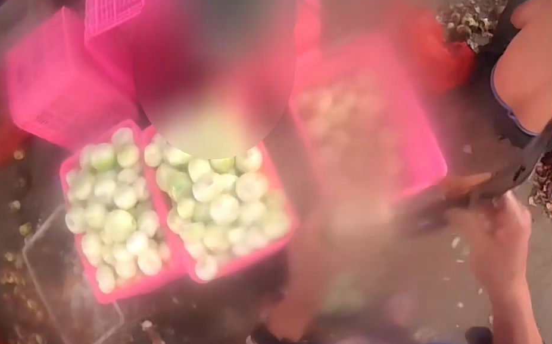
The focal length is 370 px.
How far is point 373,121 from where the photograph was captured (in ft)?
3.950

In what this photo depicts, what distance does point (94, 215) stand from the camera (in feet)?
3.558

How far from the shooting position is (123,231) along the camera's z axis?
103.2 centimetres

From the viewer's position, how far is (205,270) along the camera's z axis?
97.7cm

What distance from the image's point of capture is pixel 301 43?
1309mm

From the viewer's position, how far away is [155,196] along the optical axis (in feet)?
3.650

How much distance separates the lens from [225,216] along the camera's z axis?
1.017 meters

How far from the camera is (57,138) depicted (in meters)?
1.343

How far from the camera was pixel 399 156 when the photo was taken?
1.159 meters
